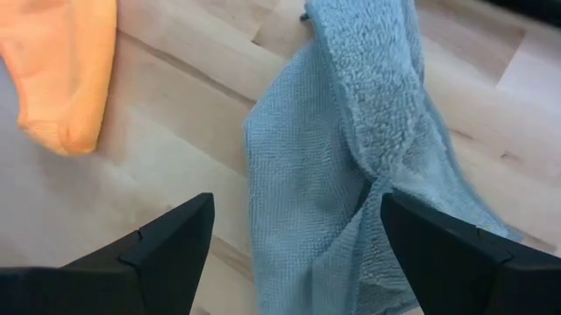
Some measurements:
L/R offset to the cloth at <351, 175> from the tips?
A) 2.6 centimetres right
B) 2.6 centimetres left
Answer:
A
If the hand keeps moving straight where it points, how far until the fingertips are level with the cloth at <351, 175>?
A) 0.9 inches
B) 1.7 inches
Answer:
B
